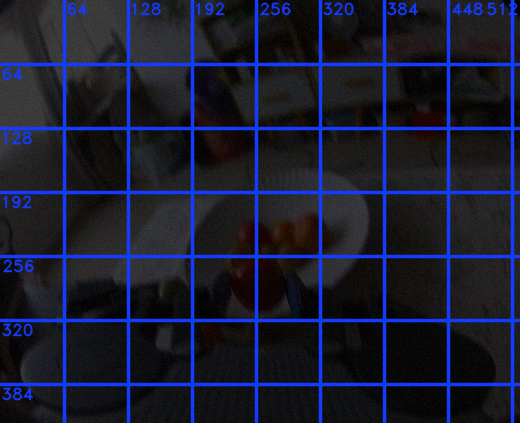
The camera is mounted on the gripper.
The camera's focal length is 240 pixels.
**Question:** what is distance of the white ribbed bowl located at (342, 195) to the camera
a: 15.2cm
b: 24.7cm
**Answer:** b

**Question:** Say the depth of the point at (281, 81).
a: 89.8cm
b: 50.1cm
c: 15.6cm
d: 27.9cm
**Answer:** a

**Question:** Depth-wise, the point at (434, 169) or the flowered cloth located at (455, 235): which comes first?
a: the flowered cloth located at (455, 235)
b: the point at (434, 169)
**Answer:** a

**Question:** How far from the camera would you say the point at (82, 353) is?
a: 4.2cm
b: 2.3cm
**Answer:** a

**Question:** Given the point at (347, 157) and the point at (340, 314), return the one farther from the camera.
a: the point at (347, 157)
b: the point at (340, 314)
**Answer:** a

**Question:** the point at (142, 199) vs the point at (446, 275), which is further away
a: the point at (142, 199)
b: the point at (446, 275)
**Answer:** a

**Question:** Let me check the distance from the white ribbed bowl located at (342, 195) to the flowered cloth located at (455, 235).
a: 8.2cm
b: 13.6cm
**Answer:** b

